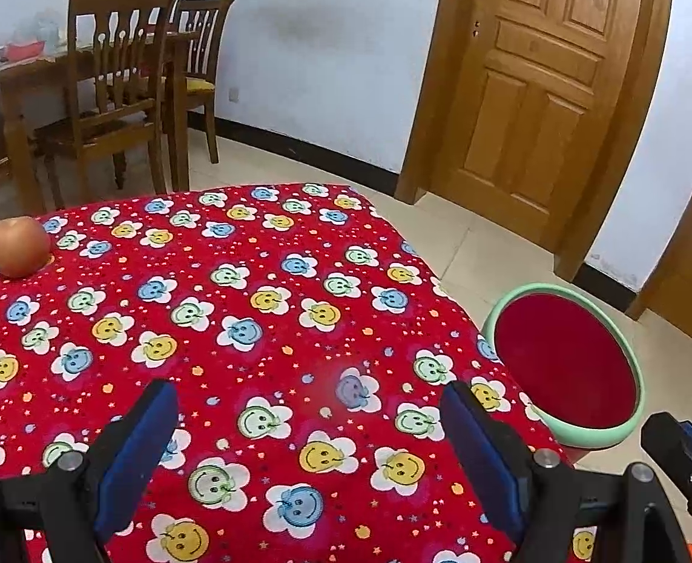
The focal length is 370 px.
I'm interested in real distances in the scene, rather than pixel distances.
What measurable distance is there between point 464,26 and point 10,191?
2.497 m

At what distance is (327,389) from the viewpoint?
0.271m

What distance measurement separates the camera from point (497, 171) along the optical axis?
1.732 meters

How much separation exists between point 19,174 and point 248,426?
3.954ft

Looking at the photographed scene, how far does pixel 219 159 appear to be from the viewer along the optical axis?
75.54 inches

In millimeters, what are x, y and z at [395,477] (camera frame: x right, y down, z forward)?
(35, 129, 222)

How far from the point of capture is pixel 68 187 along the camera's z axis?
1.444 m

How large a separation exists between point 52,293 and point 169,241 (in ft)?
0.471

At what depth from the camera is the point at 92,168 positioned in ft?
5.206

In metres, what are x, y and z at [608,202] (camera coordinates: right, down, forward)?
(1.151, -0.336, 1.301)

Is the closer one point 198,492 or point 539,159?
point 198,492

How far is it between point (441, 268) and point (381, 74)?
94.5 cm

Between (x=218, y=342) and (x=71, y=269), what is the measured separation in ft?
0.642

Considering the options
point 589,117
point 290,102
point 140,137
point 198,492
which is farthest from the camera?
point 290,102

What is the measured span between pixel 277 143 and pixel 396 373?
1979 millimetres

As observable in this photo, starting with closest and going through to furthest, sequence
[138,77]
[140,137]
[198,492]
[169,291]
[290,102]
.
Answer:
[198,492]
[169,291]
[138,77]
[140,137]
[290,102]

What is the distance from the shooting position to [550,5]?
1.160 meters

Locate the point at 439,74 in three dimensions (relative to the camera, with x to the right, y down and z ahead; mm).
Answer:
(430, -901, 1426)

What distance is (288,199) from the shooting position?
0.489m

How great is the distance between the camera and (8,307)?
0.253 m

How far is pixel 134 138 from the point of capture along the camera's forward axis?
1100mm
